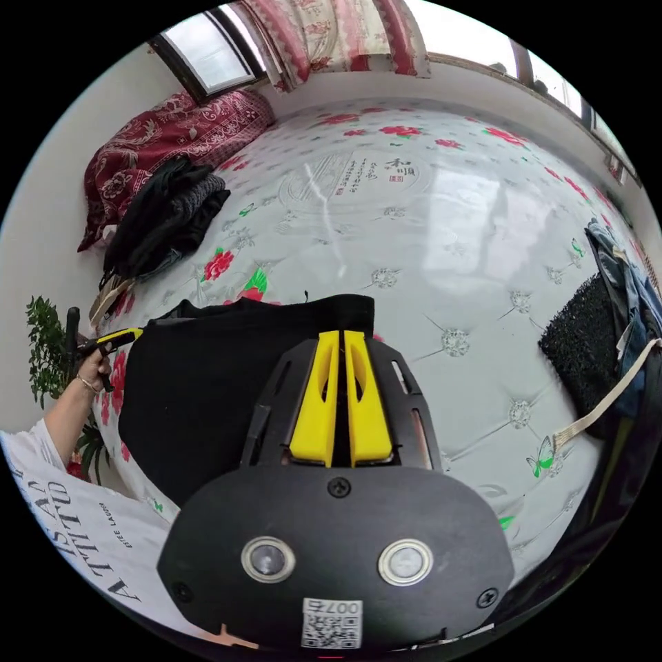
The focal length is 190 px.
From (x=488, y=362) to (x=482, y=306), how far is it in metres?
0.073

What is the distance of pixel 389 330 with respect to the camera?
0.749ft

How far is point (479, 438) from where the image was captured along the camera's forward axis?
0.163 metres

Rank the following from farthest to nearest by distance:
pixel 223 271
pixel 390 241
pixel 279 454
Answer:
pixel 223 271, pixel 390 241, pixel 279 454

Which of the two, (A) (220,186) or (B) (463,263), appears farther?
(A) (220,186)

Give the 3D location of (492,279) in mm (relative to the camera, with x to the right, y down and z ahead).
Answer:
(226, -83, 213)

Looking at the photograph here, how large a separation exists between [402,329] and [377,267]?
0.318ft

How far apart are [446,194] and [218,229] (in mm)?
543

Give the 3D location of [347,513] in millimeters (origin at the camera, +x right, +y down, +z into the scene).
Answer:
(4, 45, 38)

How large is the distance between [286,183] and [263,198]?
74 mm

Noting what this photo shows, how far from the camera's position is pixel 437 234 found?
255 millimetres

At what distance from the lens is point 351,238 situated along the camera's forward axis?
0.947ft

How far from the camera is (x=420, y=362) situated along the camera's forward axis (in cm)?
20.8

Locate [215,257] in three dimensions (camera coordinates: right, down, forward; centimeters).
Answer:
(-26.4, -18.3, 37.4)

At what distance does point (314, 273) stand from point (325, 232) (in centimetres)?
9.1

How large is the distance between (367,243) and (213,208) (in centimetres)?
49.0

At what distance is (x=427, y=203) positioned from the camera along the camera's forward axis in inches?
11.01

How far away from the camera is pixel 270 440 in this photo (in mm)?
62

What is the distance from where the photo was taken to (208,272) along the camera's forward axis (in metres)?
0.362

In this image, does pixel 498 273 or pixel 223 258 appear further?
pixel 223 258

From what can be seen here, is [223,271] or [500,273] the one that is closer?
[500,273]

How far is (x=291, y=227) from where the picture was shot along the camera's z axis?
0.335 metres

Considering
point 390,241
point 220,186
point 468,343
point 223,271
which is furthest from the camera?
point 220,186
